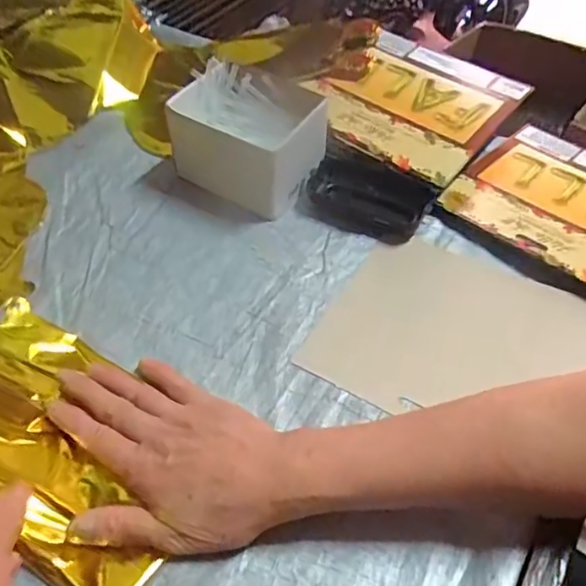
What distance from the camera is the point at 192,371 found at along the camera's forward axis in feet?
1.415

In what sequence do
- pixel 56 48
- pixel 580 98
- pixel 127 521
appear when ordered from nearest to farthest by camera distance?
pixel 127 521, pixel 56 48, pixel 580 98

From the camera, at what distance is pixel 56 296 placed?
0.477 m

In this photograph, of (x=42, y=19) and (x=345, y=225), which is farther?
(x=42, y=19)

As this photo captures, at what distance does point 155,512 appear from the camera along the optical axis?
0.342 metres

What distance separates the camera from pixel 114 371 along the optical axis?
421mm

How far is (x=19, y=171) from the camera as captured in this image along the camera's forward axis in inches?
22.73

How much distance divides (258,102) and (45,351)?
28.9cm

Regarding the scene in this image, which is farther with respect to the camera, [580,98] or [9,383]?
[580,98]

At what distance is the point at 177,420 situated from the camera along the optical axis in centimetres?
38.0

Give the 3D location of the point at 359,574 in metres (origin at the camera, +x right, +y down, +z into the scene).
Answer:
(0.039, 0.165, 0.341)

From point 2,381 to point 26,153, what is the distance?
0.926 ft

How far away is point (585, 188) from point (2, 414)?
1.679 ft

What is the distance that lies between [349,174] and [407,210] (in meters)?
0.066

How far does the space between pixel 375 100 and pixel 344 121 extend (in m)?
0.041

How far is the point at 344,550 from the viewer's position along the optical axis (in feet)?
1.150

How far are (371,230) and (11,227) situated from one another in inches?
12.84

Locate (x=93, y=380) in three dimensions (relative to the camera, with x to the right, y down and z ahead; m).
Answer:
(-0.142, 0.062, 0.413)

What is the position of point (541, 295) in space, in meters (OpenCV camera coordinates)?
(0.199, 0.002, 0.467)

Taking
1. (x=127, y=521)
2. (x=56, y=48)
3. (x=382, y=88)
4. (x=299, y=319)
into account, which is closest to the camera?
(x=127, y=521)

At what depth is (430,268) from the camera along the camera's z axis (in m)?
0.492

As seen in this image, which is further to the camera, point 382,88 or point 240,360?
point 382,88

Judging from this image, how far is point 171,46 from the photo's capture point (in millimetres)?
701
